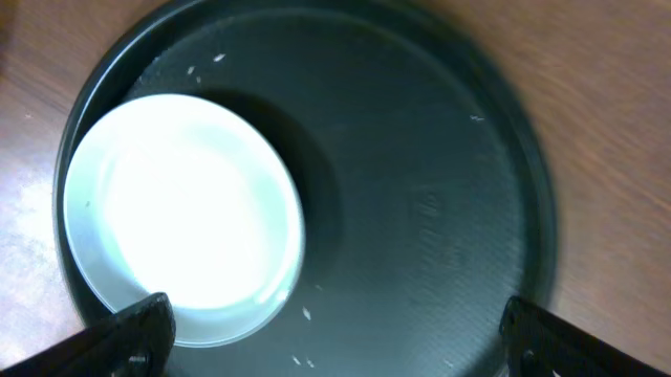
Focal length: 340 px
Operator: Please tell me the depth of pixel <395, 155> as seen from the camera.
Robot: Looks like 0.23 m.
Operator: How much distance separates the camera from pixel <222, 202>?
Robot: Around 0.26 m.
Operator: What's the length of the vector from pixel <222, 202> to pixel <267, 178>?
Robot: I'd say 0.04 m.
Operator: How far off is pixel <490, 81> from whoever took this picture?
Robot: Looks like 0.21 m.
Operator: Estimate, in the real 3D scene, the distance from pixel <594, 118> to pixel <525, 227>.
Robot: Approximately 0.08 m.
